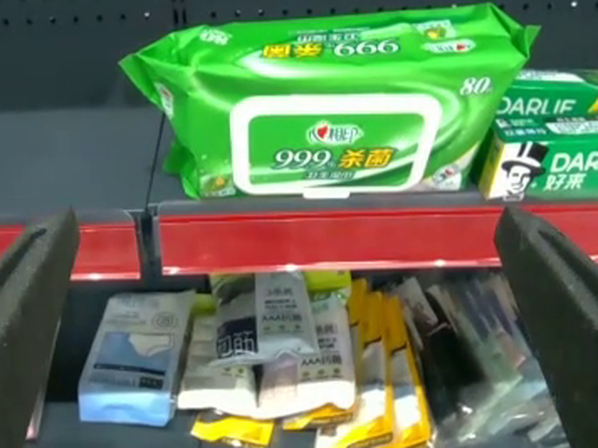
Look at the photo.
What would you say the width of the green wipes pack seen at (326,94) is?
about 11.4 cm
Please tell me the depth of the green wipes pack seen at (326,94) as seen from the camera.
about 31.0 cm
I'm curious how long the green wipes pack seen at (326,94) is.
about 20.0 cm
